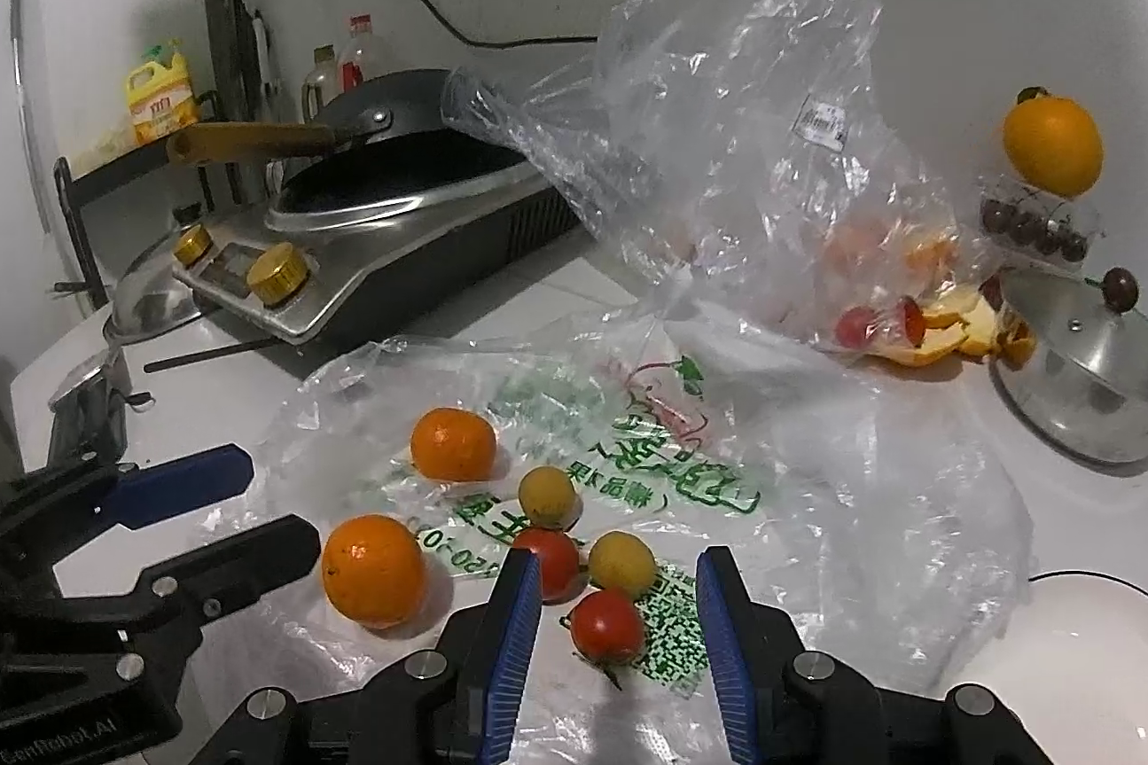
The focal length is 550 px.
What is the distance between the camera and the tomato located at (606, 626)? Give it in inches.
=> 7.0 inches
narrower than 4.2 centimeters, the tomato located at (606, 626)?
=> yes
